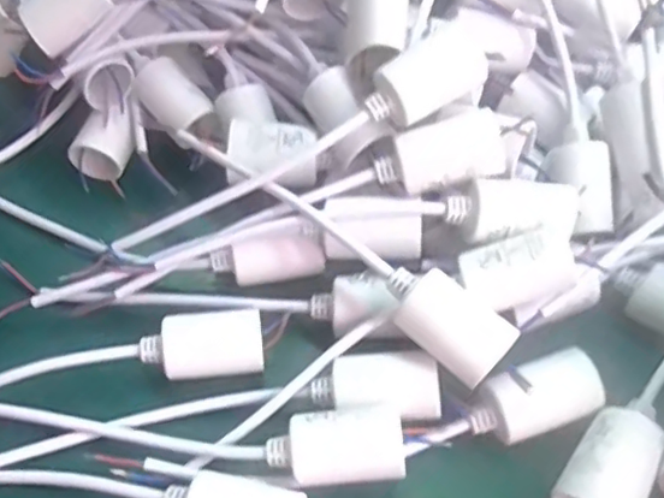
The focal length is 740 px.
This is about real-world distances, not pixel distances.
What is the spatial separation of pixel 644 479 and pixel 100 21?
1.065 ft

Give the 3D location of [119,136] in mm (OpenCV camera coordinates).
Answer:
(-114, -59, 397)

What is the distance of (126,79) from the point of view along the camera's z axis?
39.5 centimetres

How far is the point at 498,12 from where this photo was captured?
378 millimetres

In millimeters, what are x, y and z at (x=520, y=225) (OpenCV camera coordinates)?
(78, -9, 315)

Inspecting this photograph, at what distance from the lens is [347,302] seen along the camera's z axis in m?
0.33

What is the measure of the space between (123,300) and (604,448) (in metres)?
0.21

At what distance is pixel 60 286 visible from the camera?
13.40 inches

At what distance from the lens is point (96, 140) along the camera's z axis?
0.39 meters

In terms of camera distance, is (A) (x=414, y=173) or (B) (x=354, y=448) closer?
(B) (x=354, y=448)

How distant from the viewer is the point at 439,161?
1.049 ft

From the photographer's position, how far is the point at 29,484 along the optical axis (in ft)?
0.96

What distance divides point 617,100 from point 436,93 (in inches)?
3.57

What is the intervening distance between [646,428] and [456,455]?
0.07 m

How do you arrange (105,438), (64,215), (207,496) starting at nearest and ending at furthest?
(207,496)
(105,438)
(64,215)

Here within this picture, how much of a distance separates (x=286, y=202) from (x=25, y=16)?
17.2cm

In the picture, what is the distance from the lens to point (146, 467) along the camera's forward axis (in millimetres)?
288

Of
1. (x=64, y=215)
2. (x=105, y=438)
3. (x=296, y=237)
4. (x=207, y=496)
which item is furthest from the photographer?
(x=64, y=215)

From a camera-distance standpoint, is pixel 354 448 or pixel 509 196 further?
pixel 509 196

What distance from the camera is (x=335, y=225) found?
327mm

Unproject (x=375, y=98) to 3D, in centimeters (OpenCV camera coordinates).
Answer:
(1.8, -6.4, 32.7)

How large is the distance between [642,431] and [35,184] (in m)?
0.33
